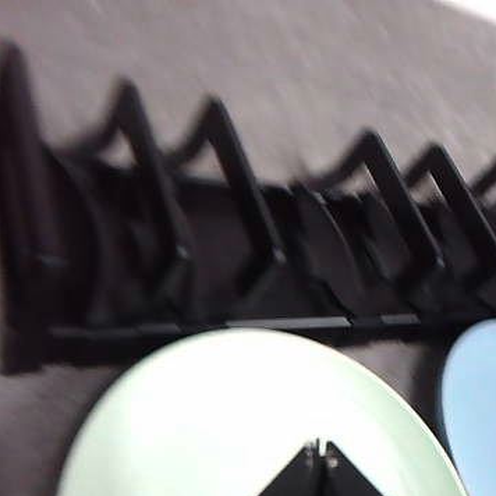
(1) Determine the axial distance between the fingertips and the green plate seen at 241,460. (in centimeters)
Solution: 15.2 centimeters.
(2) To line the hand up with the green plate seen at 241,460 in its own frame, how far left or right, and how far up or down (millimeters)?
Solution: Left: 38 millimeters, down: 93 millimeters.
